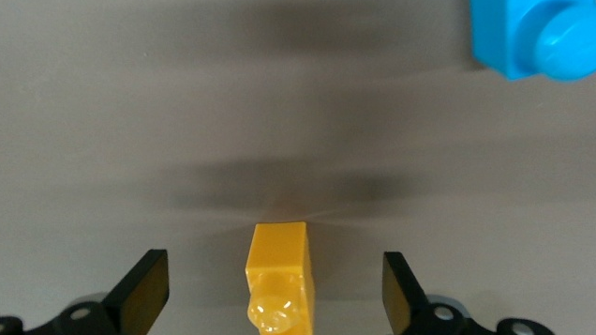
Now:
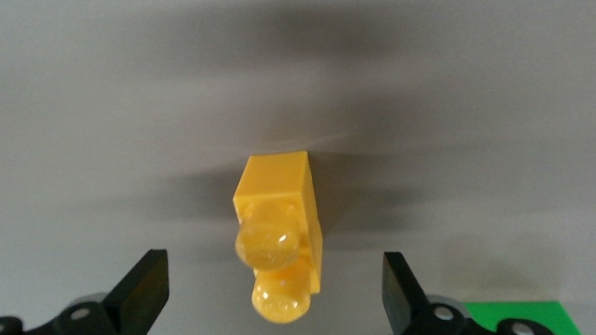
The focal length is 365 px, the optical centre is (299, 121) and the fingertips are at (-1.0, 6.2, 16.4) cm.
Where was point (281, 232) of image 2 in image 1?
[285, 302]
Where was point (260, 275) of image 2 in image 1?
[265, 333]
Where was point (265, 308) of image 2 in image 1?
out of view
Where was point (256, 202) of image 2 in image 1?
[263, 273]
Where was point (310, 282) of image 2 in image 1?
out of view
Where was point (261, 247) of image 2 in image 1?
[269, 314]
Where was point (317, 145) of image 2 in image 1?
[313, 218]
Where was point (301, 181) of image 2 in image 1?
[300, 255]
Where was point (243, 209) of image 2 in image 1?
[252, 279]
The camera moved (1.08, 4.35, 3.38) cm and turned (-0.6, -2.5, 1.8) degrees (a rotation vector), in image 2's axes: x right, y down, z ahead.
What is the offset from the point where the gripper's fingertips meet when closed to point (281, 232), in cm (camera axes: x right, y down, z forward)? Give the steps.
Match in image 1: (285, 302)
Lens distortion: small
Corrected for the turn = (285, 302) rotated by (0.6, 2.5, -1.8) degrees = (307, 297)
Shift in y = 297 - 232 = 65 px
Pixels from centre = 297 - 121 = 176 px
Depth = (focal length · move down - pixels from centre · move ahead) / shift = (365 · 4.35 - 176 · 3.38) / 65 = (1587.75 - 594.88) / 65 = 992.87 / 65 = 15.3 cm
Right of the camera = (x - centre x) · depth / focal length = (281 - 299) · 15.3 / 365 = -0.8 cm
Down from the camera = (y - centre y) · depth / focal length = (232 - 121) · 15.3 / 365 = 4.7 cm
Offset = (right, down, depth) - fingertips = (-0.8, 4.7, 15.3) - (-1.0, 6.2, 16.4) = (0.2, -1.5, -1.1) cm
Is that point where the fingertips would close? maybe
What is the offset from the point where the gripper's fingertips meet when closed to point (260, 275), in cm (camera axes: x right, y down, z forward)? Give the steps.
Match in image 1: (265, 333)
Lens distortion: small
Corrected for the turn = (265, 333) rotated by (0.6, 2.5, -1.8) degrees = (288, 328)
Shift in y = 328 - 275 = 53 px
Pixels from centre = 328 - 121 = 207 px
Depth = (focal length · move down - pixels from centre · move ahead) / shift = (365 · 4.35 - 207 · 3.38) / 53 = (1587.75 - 699.66) / 53 = 888.09 / 53 = 16.8 cm
Right of the camera = (x - centre x) · depth / focal length = (260 - 299) · 16.8 / 365 = -1.8 cm
Down from the camera = (y - centre y) · depth / focal length = (275 - 121) · 16.8 / 365 = 7.1 cm
Offset = (right, down, depth) - fingertips = (-1.8, 7.1, 16.8) - (-1.0, 6.2, 16.4) = (-0.8, 0.9, 0.4) cm
Is that point where the fingertips would close? yes
